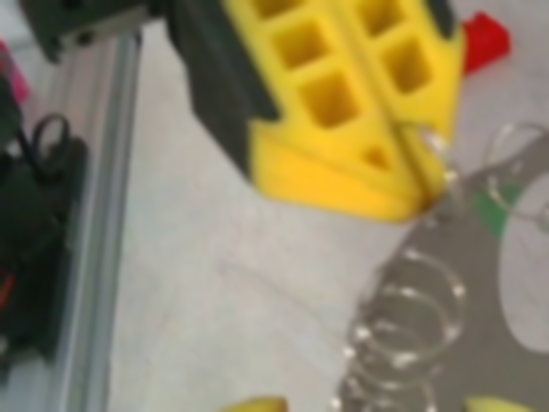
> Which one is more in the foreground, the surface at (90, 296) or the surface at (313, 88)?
The surface at (313, 88).
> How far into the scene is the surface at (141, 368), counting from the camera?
39.2 cm.
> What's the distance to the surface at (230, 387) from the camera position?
36.3 cm.
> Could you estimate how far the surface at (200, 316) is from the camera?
40.1 cm.
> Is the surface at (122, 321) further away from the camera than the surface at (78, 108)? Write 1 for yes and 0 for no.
0
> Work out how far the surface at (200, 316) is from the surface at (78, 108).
27.4 cm.
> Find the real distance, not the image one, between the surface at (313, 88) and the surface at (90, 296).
34.6 cm.
